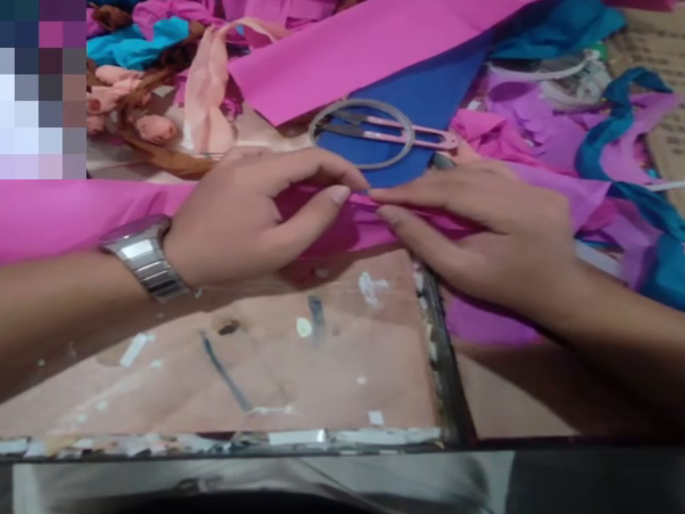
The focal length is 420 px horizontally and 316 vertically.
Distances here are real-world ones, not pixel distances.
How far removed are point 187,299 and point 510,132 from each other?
0.322 metres

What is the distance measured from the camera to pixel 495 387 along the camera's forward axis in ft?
1.019

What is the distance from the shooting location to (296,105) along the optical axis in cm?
32.4

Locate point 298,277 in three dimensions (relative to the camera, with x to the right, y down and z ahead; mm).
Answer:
(-33, 19, 306)

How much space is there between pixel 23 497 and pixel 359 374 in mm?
410

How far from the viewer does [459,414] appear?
301 mm

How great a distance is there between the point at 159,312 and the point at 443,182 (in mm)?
211

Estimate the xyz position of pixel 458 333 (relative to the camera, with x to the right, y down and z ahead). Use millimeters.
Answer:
(77, 67, 319)

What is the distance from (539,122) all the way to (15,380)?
18.67 inches

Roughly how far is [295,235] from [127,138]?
19.1 centimetres

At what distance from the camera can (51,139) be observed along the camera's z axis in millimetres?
232

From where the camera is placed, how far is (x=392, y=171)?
0.342 meters

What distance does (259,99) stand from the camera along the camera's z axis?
31.8 cm

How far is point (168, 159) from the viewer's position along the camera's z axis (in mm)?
293

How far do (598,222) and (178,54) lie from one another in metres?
0.389

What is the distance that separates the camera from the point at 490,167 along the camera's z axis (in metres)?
0.295

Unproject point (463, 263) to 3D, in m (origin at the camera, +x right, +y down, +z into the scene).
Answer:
(0.066, 0.003, 0.257)

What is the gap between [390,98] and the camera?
1.145 feet
